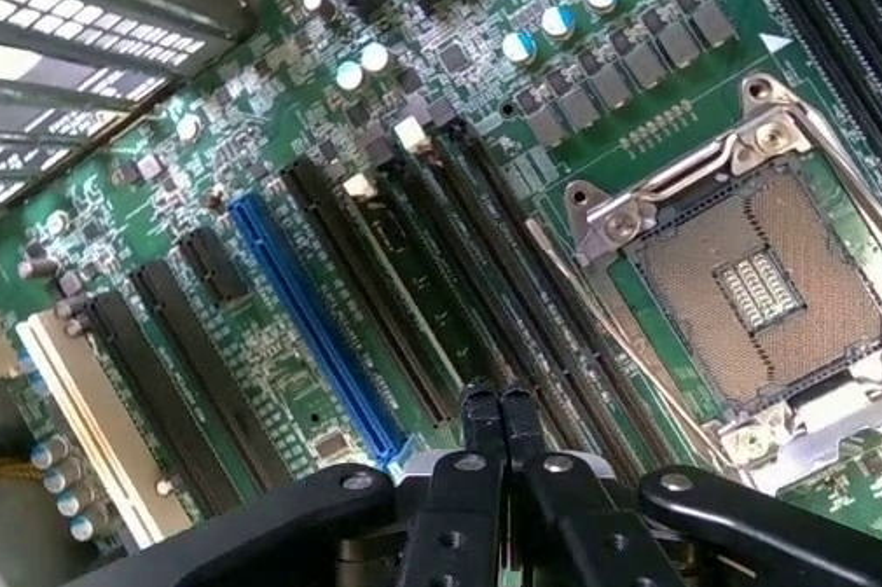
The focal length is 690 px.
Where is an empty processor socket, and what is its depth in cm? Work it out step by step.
Pixel: (762, 294)
Edges: (705, 200), (816, 380)
Apparent span = √((816 - 705)² + (380 - 200)²) = 211 px
True span ≈ 5.8 cm
Distance from the camera = focal length × true span / apparent span = 690 × 5.8 / 211 = 19.0 cm
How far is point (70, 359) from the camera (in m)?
0.22
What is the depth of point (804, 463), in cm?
17.8
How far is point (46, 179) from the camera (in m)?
0.23
